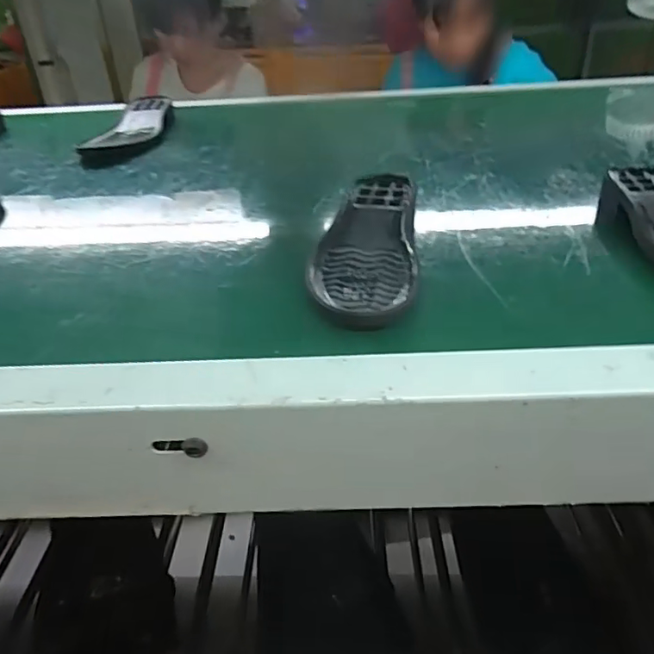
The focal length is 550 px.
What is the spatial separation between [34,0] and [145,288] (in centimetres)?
199.3

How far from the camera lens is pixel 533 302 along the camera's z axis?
35.8 centimetres

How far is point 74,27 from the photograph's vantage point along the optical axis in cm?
188.8

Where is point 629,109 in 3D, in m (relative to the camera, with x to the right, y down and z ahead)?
(0.689, -0.495, 1.242)

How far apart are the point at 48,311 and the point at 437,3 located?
3.572 ft

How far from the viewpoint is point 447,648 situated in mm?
522

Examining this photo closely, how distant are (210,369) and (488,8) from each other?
1236 mm

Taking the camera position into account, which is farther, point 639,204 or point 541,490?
point 639,204

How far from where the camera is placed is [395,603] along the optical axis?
0.542 meters

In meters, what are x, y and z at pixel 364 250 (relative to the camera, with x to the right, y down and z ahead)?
(0.029, -0.058, 0.414)

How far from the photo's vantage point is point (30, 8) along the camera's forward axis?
186.4cm

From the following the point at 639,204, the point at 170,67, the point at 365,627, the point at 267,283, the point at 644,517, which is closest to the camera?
the point at 267,283

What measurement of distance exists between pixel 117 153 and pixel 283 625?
1.977 feet

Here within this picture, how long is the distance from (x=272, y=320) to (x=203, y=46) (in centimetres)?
135.8

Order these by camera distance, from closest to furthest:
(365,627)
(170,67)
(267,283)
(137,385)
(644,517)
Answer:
(137,385)
(267,283)
(365,627)
(644,517)
(170,67)

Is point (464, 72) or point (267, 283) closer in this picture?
point (267, 283)

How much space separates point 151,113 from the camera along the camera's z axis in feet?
2.758

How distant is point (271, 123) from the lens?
0.802 m

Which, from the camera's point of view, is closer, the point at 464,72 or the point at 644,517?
the point at 644,517

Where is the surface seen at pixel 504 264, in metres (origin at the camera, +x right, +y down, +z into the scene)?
(0.131, -0.046, 0.405)

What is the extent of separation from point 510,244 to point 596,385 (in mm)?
192

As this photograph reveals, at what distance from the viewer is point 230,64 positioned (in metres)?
1.521

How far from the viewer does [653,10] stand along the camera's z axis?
3.719ft
